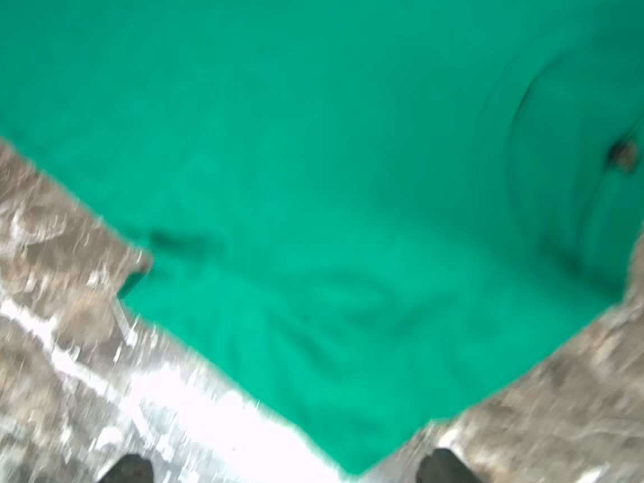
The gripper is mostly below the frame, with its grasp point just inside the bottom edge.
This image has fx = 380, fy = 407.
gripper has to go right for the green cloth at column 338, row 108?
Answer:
Yes
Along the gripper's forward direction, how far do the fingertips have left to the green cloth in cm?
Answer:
21.1cm
